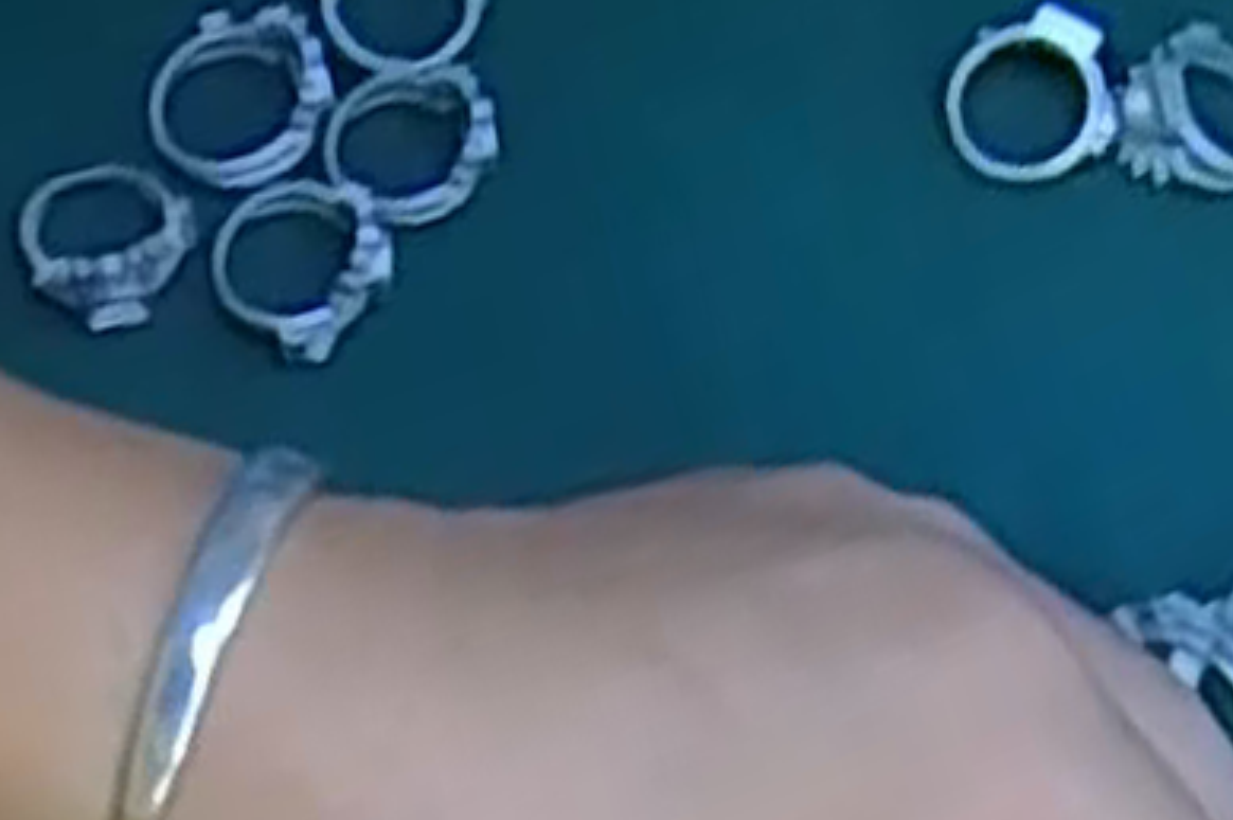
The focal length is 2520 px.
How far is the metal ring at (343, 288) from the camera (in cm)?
31.7
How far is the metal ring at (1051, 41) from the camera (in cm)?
32.3
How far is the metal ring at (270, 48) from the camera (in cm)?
32.3
